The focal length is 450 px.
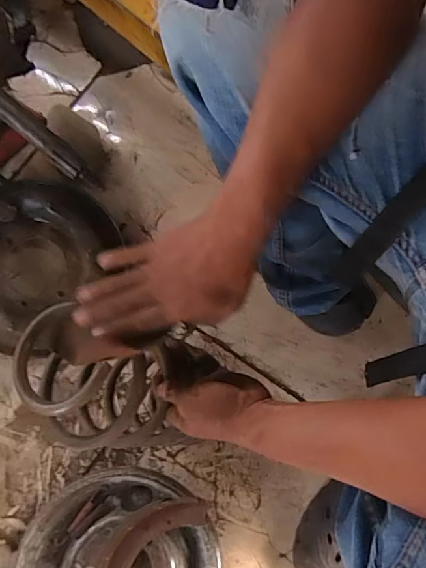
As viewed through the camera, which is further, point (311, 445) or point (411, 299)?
point (411, 299)

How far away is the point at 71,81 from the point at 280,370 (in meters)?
0.624

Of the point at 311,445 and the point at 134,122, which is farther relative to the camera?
the point at 134,122

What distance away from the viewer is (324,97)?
12.42 inches

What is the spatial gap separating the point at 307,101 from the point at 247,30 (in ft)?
0.286

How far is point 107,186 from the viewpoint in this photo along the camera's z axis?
78.3cm

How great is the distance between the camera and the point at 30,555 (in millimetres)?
600

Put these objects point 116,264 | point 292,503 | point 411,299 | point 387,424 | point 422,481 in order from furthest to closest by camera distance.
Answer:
point 292,503 > point 116,264 > point 411,299 > point 387,424 > point 422,481

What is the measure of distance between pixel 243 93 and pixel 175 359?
10.21 inches

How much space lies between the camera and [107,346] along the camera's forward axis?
1.278 feet

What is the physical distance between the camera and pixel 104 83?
32.90 inches

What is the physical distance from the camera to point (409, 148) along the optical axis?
35.5 cm

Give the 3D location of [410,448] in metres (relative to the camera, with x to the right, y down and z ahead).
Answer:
(0.129, 0.108, 0.270)

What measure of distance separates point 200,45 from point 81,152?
455 mm

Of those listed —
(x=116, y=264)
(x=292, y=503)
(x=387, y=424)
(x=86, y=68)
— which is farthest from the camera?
(x=86, y=68)

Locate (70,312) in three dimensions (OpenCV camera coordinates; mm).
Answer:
(-129, 29, 429)

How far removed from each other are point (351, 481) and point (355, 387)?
353 millimetres

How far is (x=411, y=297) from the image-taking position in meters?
0.382

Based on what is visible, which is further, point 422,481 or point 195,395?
point 195,395

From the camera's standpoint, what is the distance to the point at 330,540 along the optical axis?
540mm

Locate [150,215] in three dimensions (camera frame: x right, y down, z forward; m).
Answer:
(-0.097, -0.109, 0.762)

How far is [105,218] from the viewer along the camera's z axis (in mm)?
751

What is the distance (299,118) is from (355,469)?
0.254 meters
